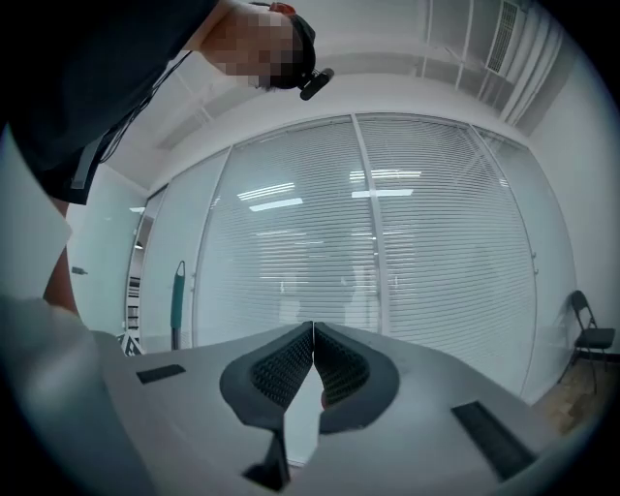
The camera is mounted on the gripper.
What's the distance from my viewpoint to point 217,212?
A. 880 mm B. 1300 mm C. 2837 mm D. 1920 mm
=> A.
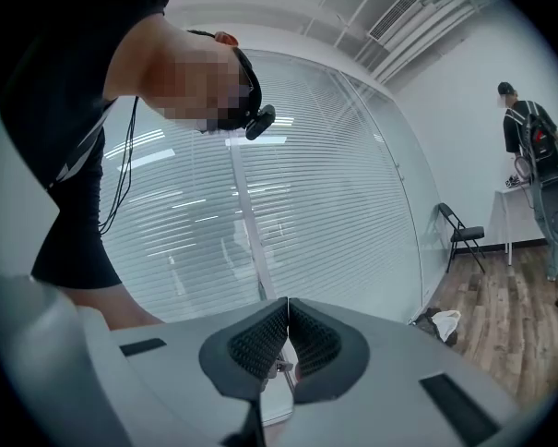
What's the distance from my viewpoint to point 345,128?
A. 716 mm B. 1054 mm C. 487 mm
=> A.
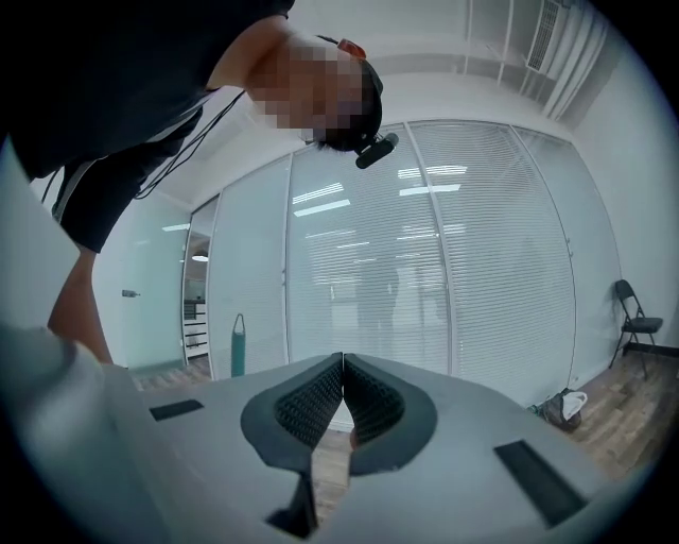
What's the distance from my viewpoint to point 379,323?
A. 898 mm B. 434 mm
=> A.
